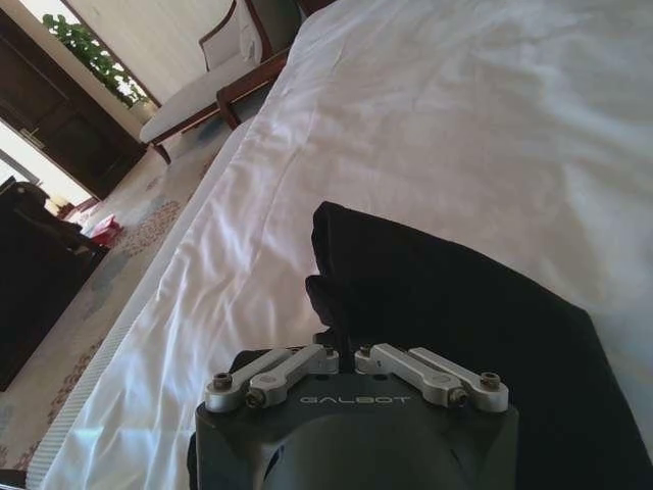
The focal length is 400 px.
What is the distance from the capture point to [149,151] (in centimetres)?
479.9

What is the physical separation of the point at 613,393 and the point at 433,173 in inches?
12.48

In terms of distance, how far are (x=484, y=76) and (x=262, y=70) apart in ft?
4.225

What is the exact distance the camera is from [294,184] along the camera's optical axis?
25.32 inches

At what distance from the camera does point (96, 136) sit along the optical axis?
4.526 meters

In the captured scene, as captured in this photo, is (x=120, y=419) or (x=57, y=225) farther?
(x=57, y=225)

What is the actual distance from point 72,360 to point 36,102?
3235 millimetres

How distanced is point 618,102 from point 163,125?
3740 mm

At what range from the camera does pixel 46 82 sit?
164.94 inches

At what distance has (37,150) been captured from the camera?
4023mm

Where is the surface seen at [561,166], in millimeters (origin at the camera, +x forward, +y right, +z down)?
(395, 239, -81)

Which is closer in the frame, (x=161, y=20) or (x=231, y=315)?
(x=231, y=315)

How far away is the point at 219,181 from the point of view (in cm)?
90.2

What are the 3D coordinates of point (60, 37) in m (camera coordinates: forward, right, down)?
(4.189, -2.758, -2.227)

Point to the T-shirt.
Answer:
(469, 296)

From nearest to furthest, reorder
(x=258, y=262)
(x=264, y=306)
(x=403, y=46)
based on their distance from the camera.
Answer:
(x=264, y=306) < (x=258, y=262) < (x=403, y=46)

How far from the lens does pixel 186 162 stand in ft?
11.772

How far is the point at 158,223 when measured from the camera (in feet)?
9.595
